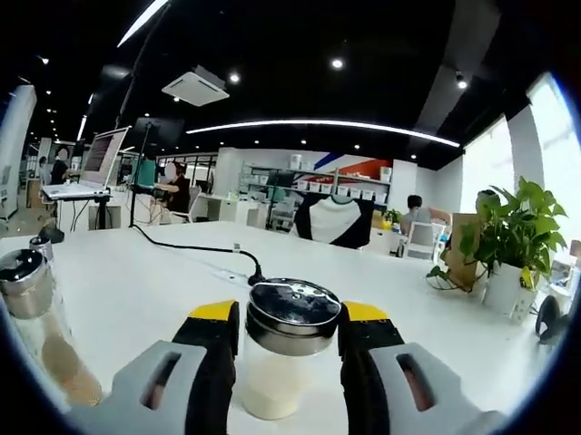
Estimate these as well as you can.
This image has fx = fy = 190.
Where along the depth axis is point (416, 142), counting from the camera (m)? -> 3.64 metres
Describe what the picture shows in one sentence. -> A gripper with yellow-tipped fingers holds a clear jar with a shiny lid over a white table, in an open office with a leafy plant and people working in the background.
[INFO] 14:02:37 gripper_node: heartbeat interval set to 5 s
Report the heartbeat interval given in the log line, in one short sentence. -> The heartbeat interval is 5 s.
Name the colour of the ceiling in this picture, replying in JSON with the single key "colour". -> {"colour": "black"}
Which is the closer of the two, point (232, 234) or the white table located at (145, 290)? -> the white table located at (145, 290)
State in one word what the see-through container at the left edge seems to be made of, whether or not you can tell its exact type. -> Glass
